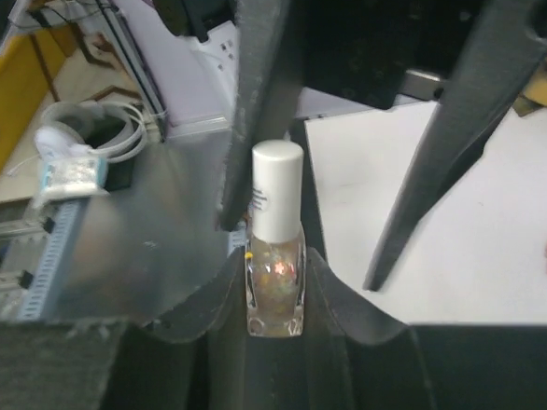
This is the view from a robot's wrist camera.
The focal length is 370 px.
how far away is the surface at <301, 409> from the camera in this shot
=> approximately 0.457 m
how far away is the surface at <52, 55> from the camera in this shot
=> approximately 2.948 m
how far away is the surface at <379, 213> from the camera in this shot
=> approximately 0.632 m
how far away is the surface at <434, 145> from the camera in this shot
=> approximately 0.097 m
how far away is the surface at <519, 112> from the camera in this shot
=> approximately 0.721 m
